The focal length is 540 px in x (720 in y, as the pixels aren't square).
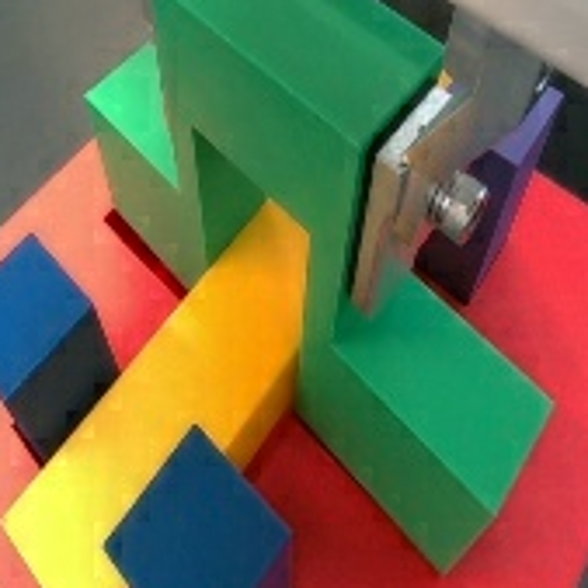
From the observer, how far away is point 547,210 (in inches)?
8.95

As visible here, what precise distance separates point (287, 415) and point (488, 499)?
7.5 cm

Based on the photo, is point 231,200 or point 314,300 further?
point 231,200

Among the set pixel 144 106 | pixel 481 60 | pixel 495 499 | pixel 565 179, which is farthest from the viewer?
pixel 565 179

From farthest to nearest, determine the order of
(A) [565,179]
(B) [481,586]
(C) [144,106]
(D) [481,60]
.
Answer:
1. (A) [565,179]
2. (C) [144,106]
3. (B) [481,586]
4. (D) [481,60]

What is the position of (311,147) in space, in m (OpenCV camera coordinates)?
(0.003, -0.023, 0.115)

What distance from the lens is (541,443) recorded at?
0.187 metres

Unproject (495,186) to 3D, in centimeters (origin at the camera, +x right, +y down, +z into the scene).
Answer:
(6.2, -2.5, 17.2)

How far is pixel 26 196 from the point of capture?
0.300 m

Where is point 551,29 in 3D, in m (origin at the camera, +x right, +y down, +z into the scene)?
(0.032, -0.025, 0.069)

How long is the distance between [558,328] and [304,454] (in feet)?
0.329

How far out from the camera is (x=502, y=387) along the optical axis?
0.147 meters

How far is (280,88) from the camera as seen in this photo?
0.113m

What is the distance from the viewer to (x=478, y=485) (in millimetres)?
134

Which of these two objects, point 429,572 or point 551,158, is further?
point 551,158

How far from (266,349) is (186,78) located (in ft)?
0.215

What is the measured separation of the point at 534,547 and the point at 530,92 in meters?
0.119

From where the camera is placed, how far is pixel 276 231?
0.190 m

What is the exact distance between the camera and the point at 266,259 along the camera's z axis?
7.25 inches

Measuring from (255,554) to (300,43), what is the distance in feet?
0.275

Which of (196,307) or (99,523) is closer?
(99,523)

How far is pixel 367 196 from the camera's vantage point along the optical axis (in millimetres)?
120

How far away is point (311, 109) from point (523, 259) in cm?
13.9
